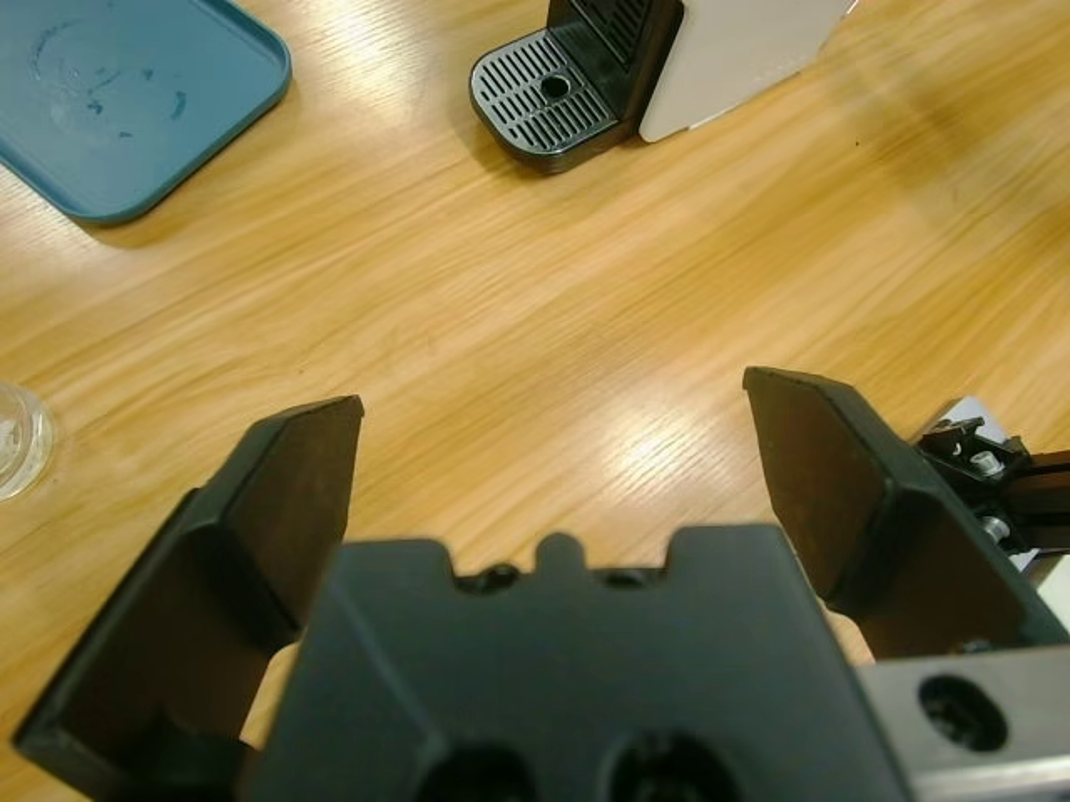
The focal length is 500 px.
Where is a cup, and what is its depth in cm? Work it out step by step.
Location: (20, 438)
Endpoints: (26, 391), (26, 488)
Span in pixels = 488 - 391 = 97 px
True span ≈ 5.2 cm
Distance = focal length * true span / span in pixels = 500 * 5.2 / 97 = 26.8 cm
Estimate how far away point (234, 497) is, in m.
0.074
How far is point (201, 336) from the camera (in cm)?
27.9
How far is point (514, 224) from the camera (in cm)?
32.4
